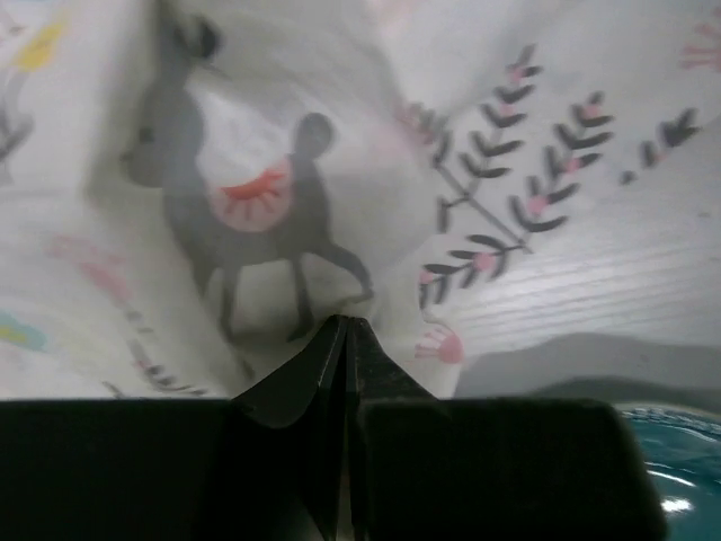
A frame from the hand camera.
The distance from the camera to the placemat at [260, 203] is 13.6 centimetres.
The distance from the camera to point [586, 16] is 11.0 centimetres.
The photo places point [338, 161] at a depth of 12.9 centimetres.
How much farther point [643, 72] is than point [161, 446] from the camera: 8.2 centimetres.
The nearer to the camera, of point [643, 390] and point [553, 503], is point [553, 503].
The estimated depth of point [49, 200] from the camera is 13.3 centimetres.
